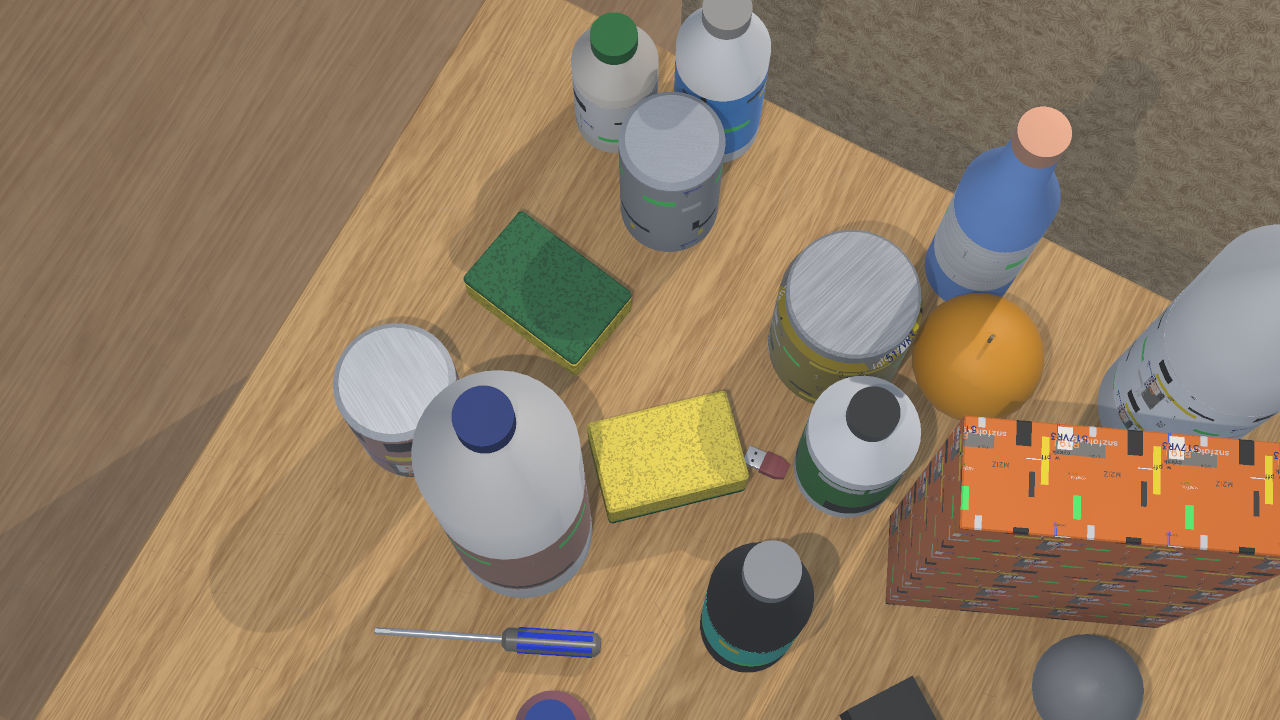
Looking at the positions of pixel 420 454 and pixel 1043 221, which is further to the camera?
pixel 1043 221

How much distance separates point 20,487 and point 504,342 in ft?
3.56

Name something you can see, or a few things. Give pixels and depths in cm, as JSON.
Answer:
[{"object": "can", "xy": [390, 389], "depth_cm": 105.1}, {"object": "sponge", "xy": [548, 293], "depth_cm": 114.6}]

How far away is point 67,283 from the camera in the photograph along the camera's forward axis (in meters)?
2.11

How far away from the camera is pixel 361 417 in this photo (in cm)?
104.6

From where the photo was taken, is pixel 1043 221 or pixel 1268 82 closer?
pixel 1043 221

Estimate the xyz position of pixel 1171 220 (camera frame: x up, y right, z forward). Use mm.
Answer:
(142, 540, 1785)

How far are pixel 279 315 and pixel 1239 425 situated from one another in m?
1.33

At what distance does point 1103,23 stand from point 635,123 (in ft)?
2.02

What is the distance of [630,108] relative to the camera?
3.744 feet

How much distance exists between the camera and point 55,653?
199.1 centimetres

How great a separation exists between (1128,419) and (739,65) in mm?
330

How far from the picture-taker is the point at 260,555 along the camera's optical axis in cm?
113.5

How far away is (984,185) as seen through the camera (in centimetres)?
102.9

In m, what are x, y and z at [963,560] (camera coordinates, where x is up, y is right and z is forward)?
(-0.108, 0.174, 0.947)

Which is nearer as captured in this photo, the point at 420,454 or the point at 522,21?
the point at 420,454

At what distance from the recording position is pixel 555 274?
1.15 meters

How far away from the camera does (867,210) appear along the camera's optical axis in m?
1.20
